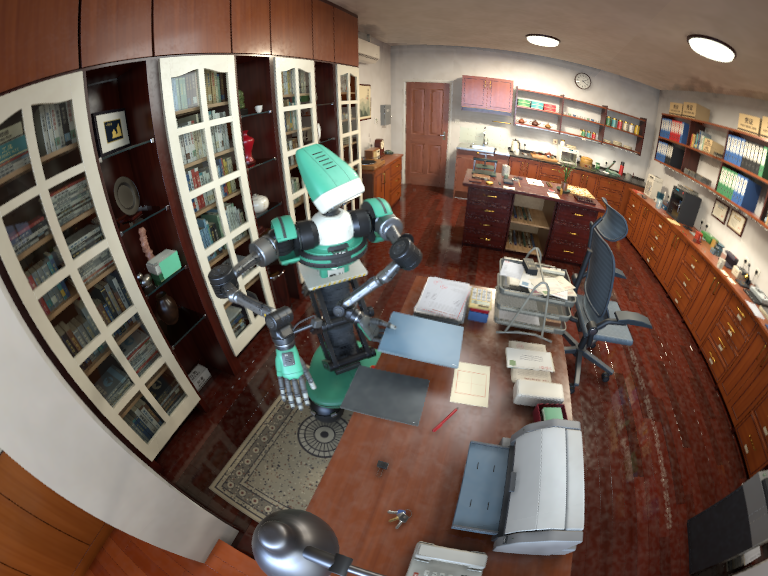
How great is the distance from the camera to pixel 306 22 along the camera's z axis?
5.926ft

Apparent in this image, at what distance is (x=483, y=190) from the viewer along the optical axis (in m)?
3.14

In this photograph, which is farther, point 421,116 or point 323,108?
point 421,116

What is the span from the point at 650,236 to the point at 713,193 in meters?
1.18

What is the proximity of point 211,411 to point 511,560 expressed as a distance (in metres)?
1.91

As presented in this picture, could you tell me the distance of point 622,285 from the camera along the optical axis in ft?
9.60

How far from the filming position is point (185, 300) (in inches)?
66.65

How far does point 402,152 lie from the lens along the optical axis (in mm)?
5483

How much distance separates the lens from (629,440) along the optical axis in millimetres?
1441

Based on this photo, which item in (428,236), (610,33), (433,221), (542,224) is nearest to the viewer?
(610,33)

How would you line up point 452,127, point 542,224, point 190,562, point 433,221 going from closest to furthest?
point 190,562, point 542,224, point 433,221, point 452,127

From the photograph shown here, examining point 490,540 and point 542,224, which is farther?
point 542,224

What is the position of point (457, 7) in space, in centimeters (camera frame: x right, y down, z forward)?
(71.3, -272.2, 209.9)

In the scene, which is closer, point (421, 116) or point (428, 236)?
point (428, 236)

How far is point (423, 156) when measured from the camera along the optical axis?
17.785 feet

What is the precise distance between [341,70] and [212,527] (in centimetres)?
355.8

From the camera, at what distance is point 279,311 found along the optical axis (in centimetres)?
80.8

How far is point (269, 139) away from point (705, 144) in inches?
188.40

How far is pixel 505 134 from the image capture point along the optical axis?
468.7cm

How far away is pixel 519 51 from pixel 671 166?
2987 millimetres

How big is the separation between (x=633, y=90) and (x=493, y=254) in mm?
4229

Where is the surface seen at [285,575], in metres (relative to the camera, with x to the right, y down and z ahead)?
(-0.130, 0.380, 0.273)

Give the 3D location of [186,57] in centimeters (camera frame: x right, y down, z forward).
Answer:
(-99.0, -115.5, 103.5)
